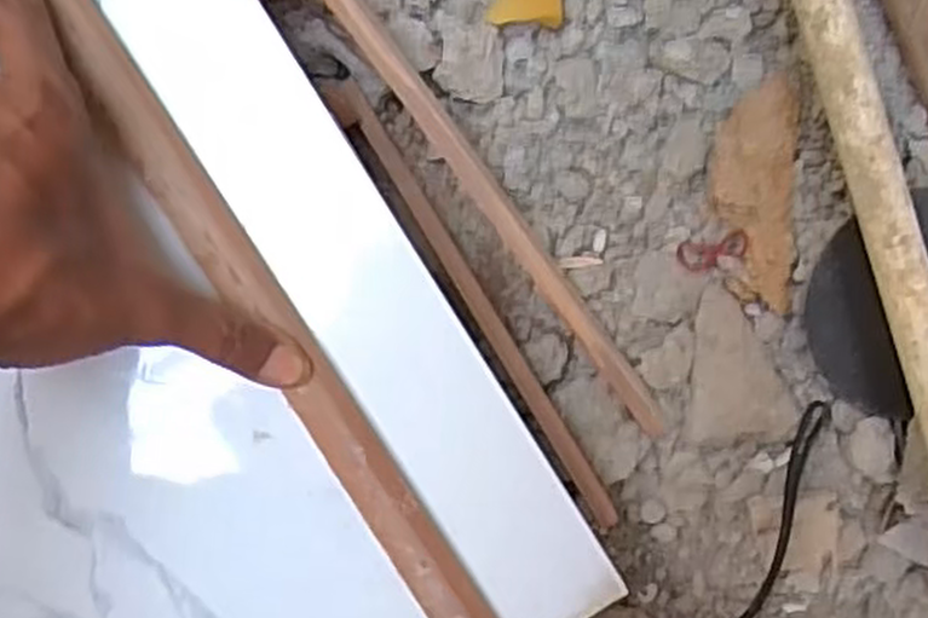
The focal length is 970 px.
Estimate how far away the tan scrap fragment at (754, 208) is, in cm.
43.8
